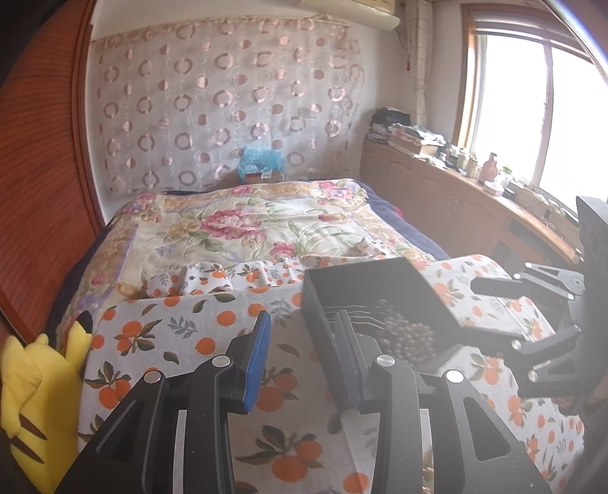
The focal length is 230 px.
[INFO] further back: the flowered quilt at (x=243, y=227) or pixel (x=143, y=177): Pixel (x=143, y=177)
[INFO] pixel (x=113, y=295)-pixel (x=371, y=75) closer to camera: Pixel (x=113, y=295)
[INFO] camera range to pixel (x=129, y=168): 1.42 metres
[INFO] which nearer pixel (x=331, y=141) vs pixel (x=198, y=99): Pixel (x=198, y=99)
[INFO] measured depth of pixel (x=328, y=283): 0.24 metres
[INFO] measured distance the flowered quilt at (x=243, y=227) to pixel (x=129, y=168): 1.42 metres
